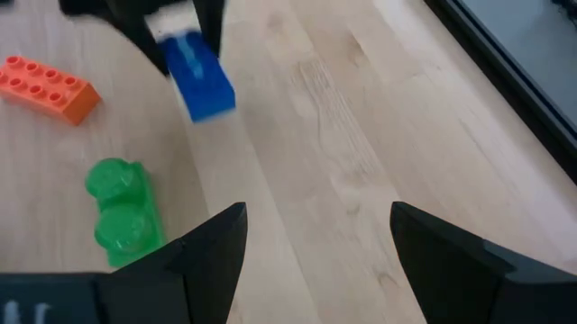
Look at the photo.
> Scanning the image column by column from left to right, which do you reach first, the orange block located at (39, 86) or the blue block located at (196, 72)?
The orange block.
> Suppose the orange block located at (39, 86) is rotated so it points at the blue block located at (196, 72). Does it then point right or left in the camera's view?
Right.
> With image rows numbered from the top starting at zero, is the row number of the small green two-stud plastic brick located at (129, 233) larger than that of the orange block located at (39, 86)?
Yes.
